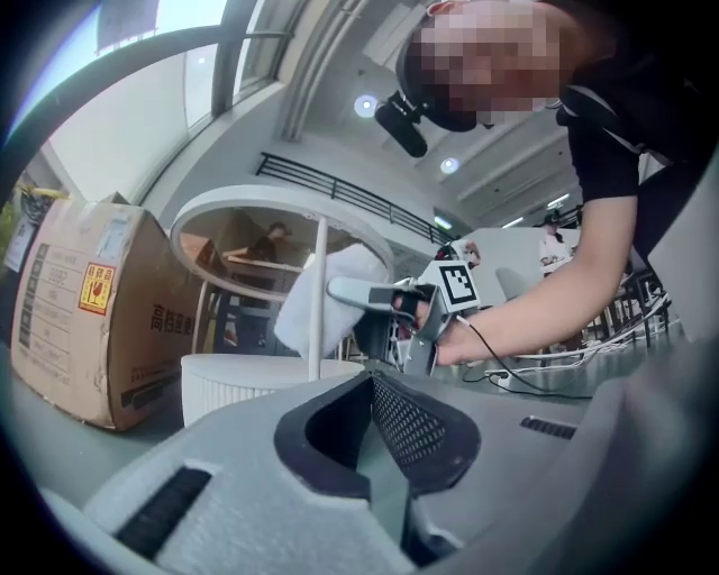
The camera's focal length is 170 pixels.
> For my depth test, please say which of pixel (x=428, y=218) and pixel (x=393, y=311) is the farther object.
pixel (x=428, y=218)
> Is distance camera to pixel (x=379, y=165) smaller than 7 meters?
yes
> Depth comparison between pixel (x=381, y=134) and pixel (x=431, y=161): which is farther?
pixel (x=431, y=161)
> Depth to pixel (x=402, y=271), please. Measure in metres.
5.33 meters
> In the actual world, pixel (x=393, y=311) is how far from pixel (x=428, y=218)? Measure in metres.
5.64 meters
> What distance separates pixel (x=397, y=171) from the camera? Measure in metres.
4.69 meters
